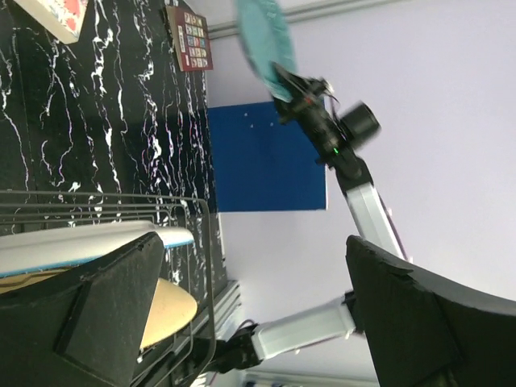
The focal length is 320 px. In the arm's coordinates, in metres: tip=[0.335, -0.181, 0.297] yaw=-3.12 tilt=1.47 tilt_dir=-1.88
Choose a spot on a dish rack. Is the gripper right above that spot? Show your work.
Dish rack: at (26, 210)
Going straight down, the gripper lands at: (69, 247)
Gap right in the picture ~ 0.096 m (measured parallel to the ground, though from here the point appears left of the landing spot)
Gap up in the picture ~ 0.068 m
Picture right, in the arm's axes = (cos(yaw), sin(yaw)) = (cos(-3.12), sin(-3.12)) = (-1.000, -0.022)
Picture up, in the arm's axes = (-sin(yaw), cos(yaw)) = (0.022, -1.000)
Move = gap right * picture right + gap up * picture up = 0.096 * (-1.000, -0.022) + 0.068 * (0.022, -1.000) = (-0.095, -0.070) m
Target = tip + move = (0.335, -0.181) + (-0.095, -0.070) = (0.240, -0.251) m
Length of the move = sqrt((-0.095)**2 + (-0.070)**2) = 0.118 m
Lined up (within 0.02 m)? 0.118 >= 0.02, so no
